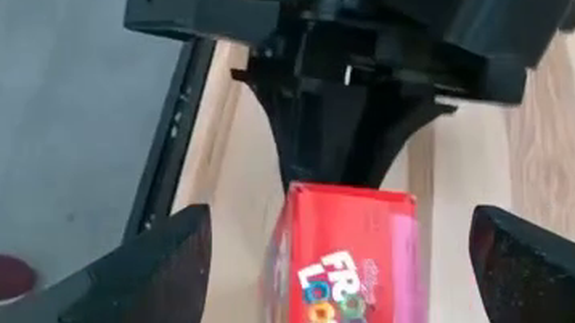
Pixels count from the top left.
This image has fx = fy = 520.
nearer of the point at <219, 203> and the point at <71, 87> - The point at <219, 203>
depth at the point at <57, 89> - 48.2 inches
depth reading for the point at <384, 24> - 7.2 inches
